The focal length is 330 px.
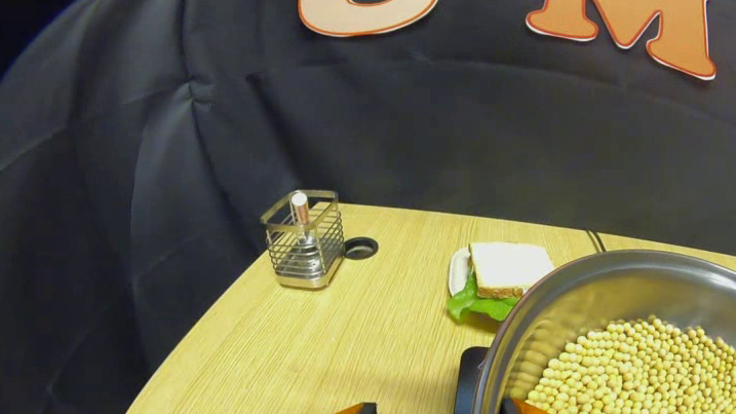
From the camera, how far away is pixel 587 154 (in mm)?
439

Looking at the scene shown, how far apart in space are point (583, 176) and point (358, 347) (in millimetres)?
457

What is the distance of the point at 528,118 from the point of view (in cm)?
45.6

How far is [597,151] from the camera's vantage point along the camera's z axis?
0.43 m

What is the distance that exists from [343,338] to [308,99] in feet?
1.53

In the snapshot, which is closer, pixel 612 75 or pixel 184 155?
pixel 612 75

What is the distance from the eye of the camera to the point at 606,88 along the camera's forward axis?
0.38m

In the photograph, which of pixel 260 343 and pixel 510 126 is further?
pixel 510 126

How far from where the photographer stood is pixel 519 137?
0.47 m

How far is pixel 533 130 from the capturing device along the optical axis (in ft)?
1.52

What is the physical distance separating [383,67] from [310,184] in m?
0.31

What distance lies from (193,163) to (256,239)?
0.24m

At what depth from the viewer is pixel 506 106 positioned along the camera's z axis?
0.46 metres

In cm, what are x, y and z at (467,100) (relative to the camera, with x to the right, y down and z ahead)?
(14.7, -19.8, 48.0)

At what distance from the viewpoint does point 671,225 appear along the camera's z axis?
0.41m

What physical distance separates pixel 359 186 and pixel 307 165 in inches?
4.77

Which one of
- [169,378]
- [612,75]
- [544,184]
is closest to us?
[169,378]

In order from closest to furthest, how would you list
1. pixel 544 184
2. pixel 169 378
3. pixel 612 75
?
pixel 169 378
pixel 612 75
pixel 544 184

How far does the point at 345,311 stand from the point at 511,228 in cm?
33.3

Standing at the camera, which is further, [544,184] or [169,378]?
[544,184]

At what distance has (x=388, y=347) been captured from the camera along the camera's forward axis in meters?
0.32

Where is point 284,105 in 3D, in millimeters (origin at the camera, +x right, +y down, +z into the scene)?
(-166, -227, 600)

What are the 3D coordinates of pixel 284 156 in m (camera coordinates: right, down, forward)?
(-0.176, -0.123, 0.671)
